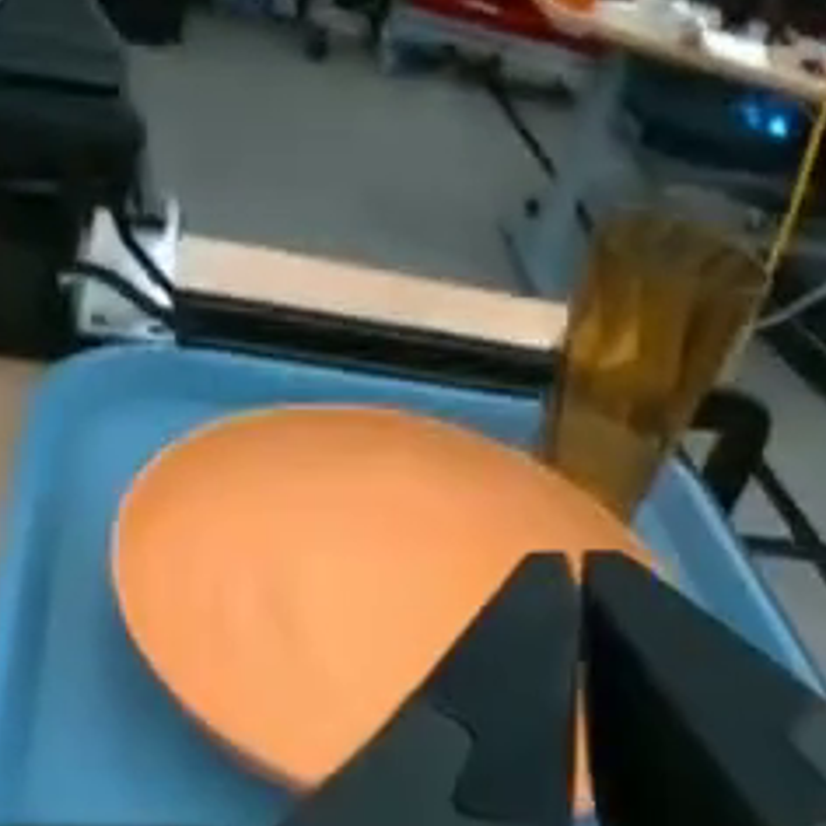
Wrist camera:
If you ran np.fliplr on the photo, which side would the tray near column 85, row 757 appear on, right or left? right
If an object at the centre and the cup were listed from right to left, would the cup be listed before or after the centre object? before
